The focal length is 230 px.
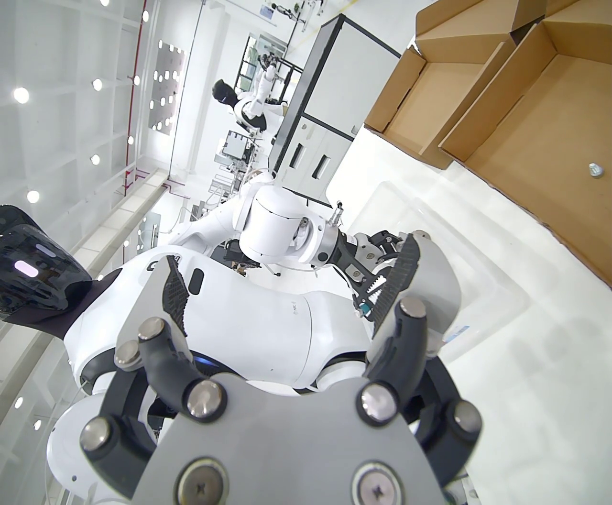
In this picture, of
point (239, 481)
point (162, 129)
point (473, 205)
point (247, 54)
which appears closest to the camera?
point (239, 481)

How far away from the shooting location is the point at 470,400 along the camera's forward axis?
11.40 inches

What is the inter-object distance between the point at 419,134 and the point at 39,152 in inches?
212.89

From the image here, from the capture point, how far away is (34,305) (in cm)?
38.9

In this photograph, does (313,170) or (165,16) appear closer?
(313,170)

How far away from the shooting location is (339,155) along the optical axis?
3.603 ft

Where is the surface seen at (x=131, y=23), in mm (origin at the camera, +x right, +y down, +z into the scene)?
(-3144, -4369, 4125)

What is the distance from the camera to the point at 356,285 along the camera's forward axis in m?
0.294

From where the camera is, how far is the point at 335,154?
1091mm

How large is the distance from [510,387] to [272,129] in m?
2.198

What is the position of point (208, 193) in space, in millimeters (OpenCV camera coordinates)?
(-2279, -1392, 6181)

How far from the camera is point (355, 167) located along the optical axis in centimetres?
76.6

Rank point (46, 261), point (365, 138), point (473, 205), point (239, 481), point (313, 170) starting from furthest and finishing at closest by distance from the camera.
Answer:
point (313, 170), point (365, 138), point (46, 261), point (473, 205), point (239, 481)

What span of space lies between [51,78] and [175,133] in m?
2.595

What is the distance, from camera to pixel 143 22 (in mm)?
4325

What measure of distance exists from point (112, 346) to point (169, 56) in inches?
258.02

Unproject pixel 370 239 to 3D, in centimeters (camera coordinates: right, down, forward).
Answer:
(12.0, -0.9, 35.8)

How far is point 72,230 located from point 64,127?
2.049 metres

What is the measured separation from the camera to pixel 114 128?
492.2cm

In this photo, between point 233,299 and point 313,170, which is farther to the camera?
point 313,170

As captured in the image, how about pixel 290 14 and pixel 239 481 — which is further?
pixel 290 14

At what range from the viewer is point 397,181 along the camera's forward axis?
563 millimetres

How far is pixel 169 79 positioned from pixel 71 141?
2.450 metres
